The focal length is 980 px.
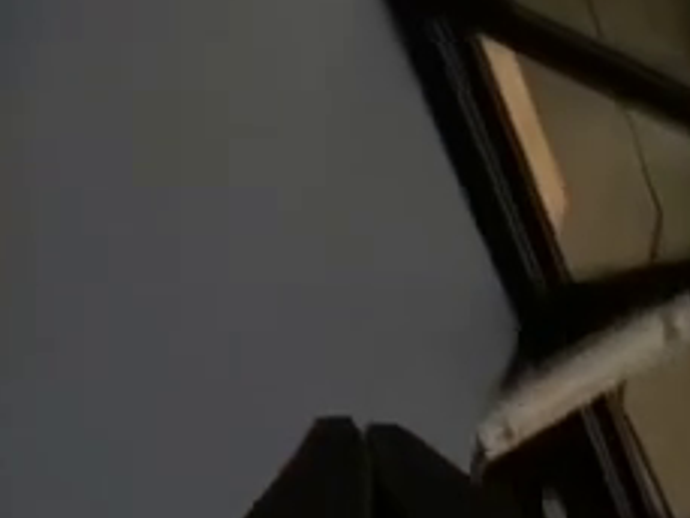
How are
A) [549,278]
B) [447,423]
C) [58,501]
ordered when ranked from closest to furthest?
[58,501]
[447,423]
[549,278]

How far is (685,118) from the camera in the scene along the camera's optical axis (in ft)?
1.764

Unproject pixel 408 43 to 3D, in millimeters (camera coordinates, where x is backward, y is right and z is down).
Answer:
(-562, 34, -121)

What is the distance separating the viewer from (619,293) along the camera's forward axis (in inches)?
23.60

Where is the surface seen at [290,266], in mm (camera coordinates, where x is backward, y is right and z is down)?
(-409, -24, 3)

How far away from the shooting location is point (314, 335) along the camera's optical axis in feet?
1.357

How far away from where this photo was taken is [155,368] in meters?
0.324

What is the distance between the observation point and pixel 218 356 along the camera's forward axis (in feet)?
1.165

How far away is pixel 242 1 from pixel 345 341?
0.155 meters

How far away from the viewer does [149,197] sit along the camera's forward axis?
34.1cm

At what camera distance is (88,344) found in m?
0.300

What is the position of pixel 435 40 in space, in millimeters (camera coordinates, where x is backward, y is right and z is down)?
(-565, 50, -124)

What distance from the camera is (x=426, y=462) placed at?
93 mm

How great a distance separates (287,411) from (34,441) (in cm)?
12.9

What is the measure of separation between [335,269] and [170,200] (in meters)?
0.110

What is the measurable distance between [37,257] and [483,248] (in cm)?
35.1

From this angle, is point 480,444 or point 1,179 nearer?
point 1,179

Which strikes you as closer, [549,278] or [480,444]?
[480,444]

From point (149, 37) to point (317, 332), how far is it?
0.459 ft

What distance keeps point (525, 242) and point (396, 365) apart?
0.180 m

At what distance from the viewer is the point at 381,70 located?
1.724ft

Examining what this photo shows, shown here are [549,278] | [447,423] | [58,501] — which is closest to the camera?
[58,501]

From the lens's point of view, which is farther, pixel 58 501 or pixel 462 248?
pixel 462 248
